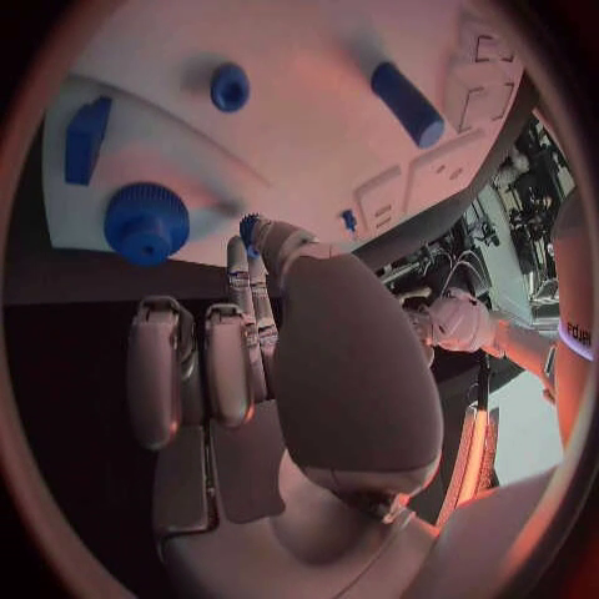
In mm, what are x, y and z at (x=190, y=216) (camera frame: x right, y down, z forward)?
(-78, -50, 106)

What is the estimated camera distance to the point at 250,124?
0.205 ft

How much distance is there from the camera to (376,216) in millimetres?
196

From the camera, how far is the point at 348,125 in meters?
0.08

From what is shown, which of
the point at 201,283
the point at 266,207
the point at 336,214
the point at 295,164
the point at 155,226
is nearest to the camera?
the point at 155,226

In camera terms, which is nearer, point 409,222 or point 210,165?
point 210,165

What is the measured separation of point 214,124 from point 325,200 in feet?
0.39

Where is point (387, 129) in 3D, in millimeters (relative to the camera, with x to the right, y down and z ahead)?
(64, -94, 83)

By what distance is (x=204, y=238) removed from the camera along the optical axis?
13.5 cm

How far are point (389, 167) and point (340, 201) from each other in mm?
58

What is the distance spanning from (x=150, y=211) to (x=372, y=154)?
15.6cm

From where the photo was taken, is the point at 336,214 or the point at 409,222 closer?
the point at 336,214

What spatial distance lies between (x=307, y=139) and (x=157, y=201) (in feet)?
0.30

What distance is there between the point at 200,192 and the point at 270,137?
0.179ft

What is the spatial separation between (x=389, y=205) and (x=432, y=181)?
0.07m

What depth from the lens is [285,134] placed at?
0.07m

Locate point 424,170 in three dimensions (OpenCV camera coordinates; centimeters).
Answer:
(13.9, -11.0, 12.7)

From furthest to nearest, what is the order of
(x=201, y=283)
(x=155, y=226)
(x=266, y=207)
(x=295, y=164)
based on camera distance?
(x=201, y=283) > (x=266, y=207) > (x=295, y=164) > (x=155, y=226)

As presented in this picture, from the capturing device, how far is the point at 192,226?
0.381 feet

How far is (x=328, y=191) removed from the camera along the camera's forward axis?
0.460ft

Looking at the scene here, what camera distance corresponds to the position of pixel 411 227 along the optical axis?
0.991 ft

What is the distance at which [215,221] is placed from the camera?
0.12 metres

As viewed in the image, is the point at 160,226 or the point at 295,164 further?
the point at 295,164
